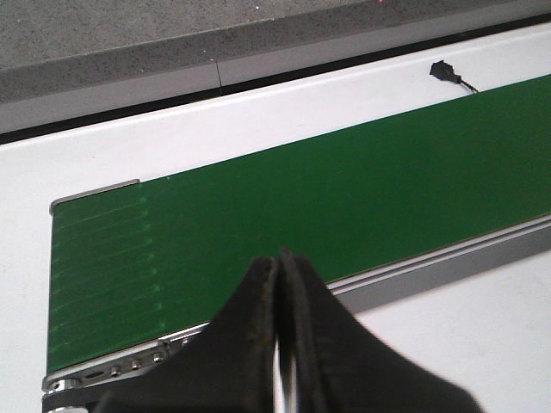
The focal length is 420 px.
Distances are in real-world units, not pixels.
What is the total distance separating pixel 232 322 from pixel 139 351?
0.770 ft

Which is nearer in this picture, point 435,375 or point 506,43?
point 435,375

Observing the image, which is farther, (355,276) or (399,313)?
(399,313)

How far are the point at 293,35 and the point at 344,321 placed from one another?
0.49 meters

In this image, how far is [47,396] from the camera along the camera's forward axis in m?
0.27

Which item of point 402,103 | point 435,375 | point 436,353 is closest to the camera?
point 435,375

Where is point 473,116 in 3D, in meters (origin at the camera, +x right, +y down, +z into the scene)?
(0.190, -0.069, 0.411)

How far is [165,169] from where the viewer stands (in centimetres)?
48.3

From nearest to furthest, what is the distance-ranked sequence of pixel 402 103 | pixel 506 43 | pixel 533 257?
pixel 533 257, pixel 402 103, pixel 506 43

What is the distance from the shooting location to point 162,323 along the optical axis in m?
0.30

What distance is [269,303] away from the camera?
0.301ft

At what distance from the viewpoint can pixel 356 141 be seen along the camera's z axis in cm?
40.0

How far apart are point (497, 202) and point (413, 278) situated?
9.6cm

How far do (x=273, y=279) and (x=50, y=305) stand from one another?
0.27 meters

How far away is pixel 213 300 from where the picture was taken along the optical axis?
0.31m

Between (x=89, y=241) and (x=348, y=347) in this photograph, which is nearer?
(x=348, y=347)

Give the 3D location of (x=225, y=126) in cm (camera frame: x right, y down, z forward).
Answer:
(-6.4, -7.5, 52.5)

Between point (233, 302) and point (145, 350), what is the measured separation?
0.744 feet

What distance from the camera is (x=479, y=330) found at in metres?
0.35

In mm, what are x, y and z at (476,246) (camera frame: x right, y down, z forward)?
(157, 46, 333)

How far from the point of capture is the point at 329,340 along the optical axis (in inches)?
2.95

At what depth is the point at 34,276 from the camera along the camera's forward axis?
0.40 metres

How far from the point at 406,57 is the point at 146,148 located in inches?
14.72
